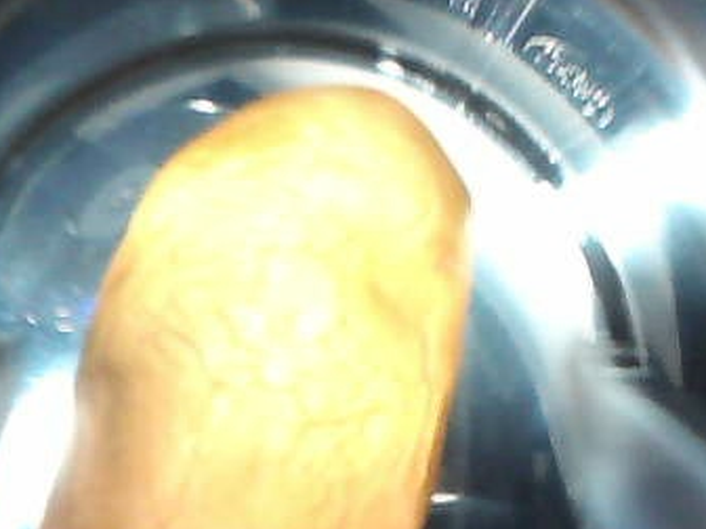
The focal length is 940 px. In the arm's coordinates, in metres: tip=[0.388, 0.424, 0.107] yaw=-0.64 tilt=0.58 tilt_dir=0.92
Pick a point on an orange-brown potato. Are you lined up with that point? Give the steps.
Orange-brown potato: at (280, 328)
Spot straight below the gripper: (295, 360)
Gap right in the picture ≈ -0.003 m
Gap up in the picture ≈ 0.002 m
Picture right, in the arm's axes = (cos(yaw), sin(yaw)) = (cos(-0.64), sin(-0.64)) = (0.802, -0.597)
Picture up, in the arm's axes = (-sin(yaw), cos(yaw)) = (0.597, 0.802)
Move = gap right · picture right + gap up · picture up = -0.003 · (0.802, -0.597) + 0.002 · (0.597, 0.802) = (-0.001, 0.003) m
Goal = tip + move = (0.388, 0.424) + (-0.001, 0.003) = (0.387, 0.427) m
Distance to move = √((-0.001)² + 0.003²) = 0.003 m
Lined up (within 0.02 m)? 0.003 < 0.02, so yes
